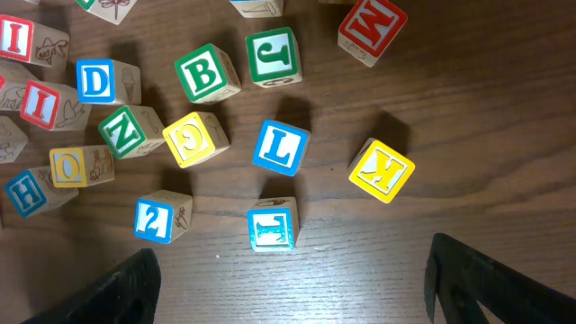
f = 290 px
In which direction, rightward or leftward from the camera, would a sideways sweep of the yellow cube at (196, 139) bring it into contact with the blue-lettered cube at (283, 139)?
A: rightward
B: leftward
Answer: A
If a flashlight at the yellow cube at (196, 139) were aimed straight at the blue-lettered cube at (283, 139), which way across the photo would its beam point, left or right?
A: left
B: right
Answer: B
